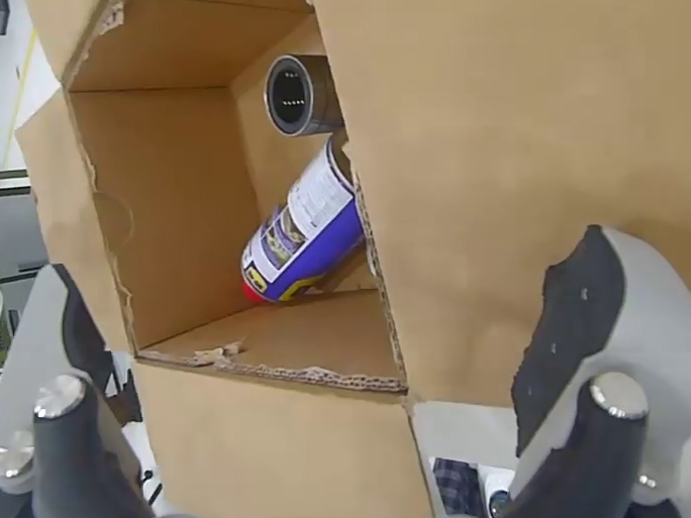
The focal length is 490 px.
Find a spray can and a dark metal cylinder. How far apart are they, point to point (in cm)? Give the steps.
Spray can: pixel (305, 226), depth ~ 33.9 cm
Dark metal cylinder: pixel (297, 98), depth ~ 32.3 cm
Gap in the image plane ~ 8.5 cm
Depth gap = 33.9 - 32.3 = 1.6 cm
Straight-line distance = sqrt(gap in the image plane**2 + depth gap**2) = sqrt(8.5**2 + 1.6**2) = 8.6 cm
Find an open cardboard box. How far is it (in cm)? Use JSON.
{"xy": [566, 25], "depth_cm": 11.5}
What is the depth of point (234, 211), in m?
0.475
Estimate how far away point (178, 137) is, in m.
0.448
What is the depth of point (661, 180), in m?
0.109
